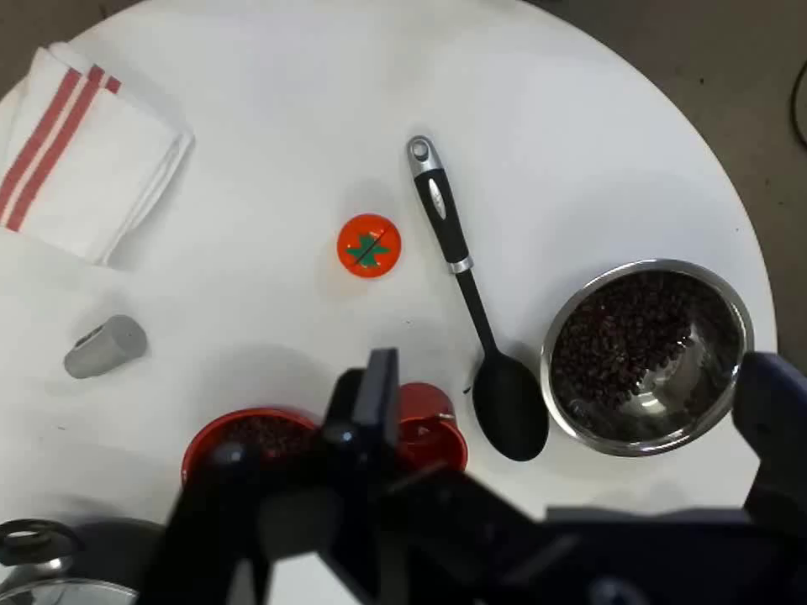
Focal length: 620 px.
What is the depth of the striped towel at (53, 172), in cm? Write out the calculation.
Real size ≈ 15.0 cm
Edge pixels: (10, 230), (122, 83)
Apparent size = √((122 - 10)² + (230 - 83)²) = 185 px
Depth = focal length × real size / apparent size = 620 × 15.0 / 185 = 50.3 cm
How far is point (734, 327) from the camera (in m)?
0.549
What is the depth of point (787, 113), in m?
1.378
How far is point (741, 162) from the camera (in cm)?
141.1
